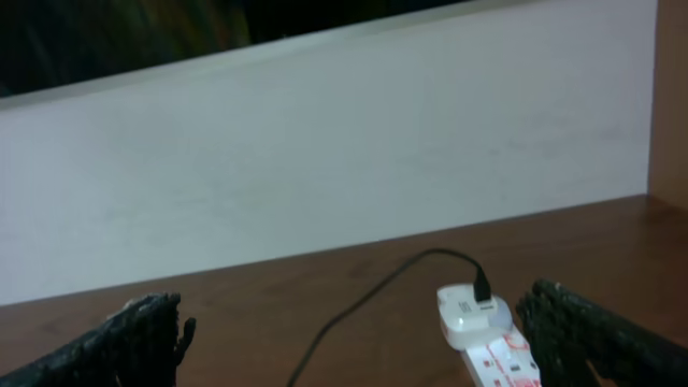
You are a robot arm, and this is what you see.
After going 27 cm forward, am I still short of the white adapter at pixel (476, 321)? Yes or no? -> No.
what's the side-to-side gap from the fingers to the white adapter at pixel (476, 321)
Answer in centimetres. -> About 13.4 cm to the right, I think.
